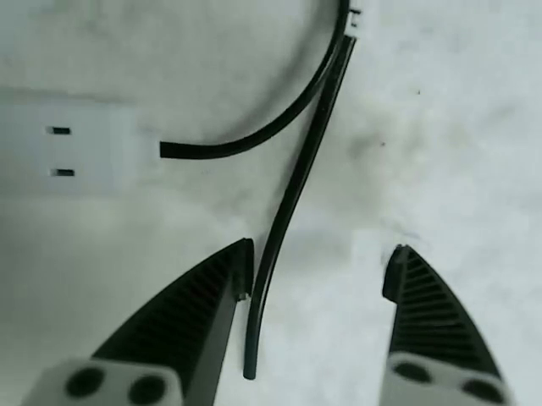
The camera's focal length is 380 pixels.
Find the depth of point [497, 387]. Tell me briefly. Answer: Point [497, 387] lies at roughly 2.8 inches from the camera.
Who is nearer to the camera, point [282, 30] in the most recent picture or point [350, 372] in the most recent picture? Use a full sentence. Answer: Comparing point [282, 30] in the most recent picture and point [350, 372] in the most recent picture, the smaller distance from the camera belongs to point [282, 30] in the most recent picture.
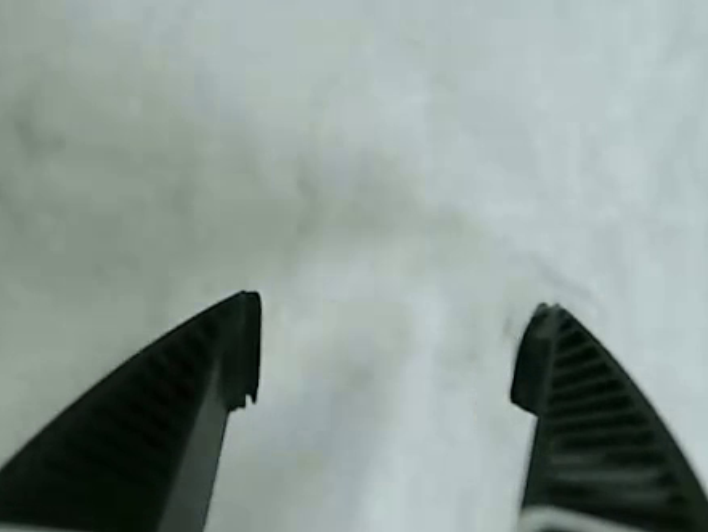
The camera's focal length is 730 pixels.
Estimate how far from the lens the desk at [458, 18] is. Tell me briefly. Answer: The desk at [458, 18] sits 6.1 inches from the camera.
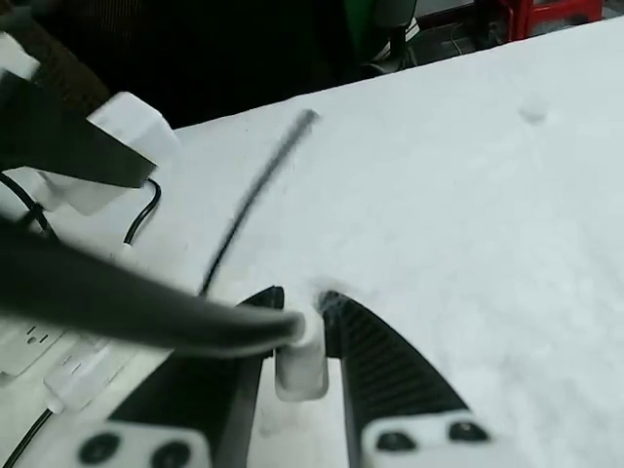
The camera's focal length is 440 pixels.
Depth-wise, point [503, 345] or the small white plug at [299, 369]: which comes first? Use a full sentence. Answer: Depth-wise, of point [503, 345] and the small white plug at [299, 369], the nearer is the small white plug at [299, 369].
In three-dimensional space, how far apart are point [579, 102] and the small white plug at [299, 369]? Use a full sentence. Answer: Between point [579, 102] and the small white plug at [299, 369], the distance is 12.1 inches.
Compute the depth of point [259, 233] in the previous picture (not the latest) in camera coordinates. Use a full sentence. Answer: The distance from the camera to point [259, 233] in the previous picture (not the latest) comes out to 6.1 inches.
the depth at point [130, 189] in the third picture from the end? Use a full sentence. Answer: The camera sees point [130, 189] in the third picture from the end at a depth of 5.3 inches.
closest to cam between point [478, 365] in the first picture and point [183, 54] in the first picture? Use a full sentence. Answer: Of point [478, 365] in the first picture and point [183, 54] in the first picture, nearest the camera position is point [478, 365] in the first picture.
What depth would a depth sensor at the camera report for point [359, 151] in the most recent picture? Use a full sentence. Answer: Judging by eye, point [359, 151] in the most recent picture is 14.1 inches from the camera.
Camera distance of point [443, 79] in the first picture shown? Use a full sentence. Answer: Looking through the camera, point [443, 79] in the first picture shown is about 5.1 inches away.
